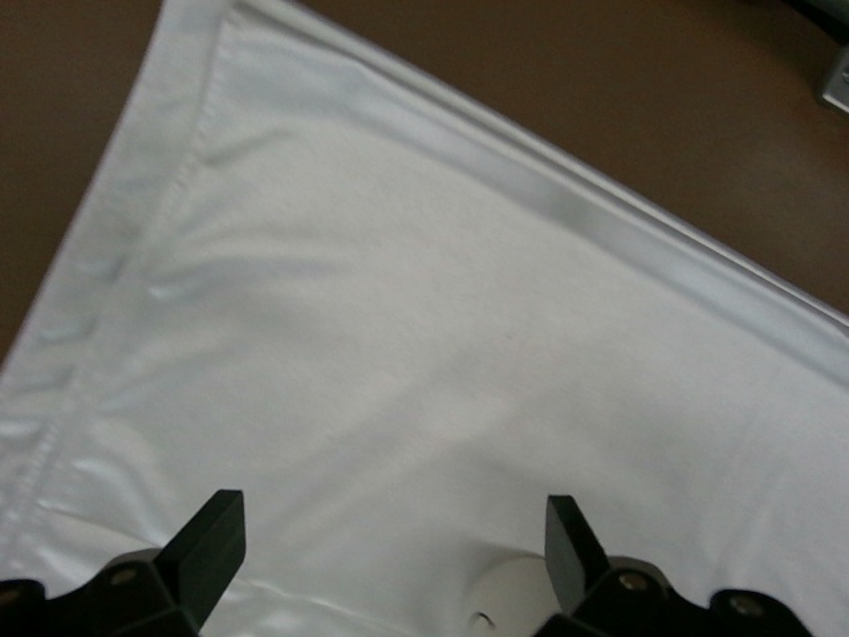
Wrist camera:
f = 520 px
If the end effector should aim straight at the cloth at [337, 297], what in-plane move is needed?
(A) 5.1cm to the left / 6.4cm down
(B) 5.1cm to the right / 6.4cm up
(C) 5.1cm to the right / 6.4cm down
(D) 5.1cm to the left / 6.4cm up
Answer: (D)
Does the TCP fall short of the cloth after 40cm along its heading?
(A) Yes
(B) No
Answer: (B)
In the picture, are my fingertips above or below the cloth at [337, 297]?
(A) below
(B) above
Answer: (A)
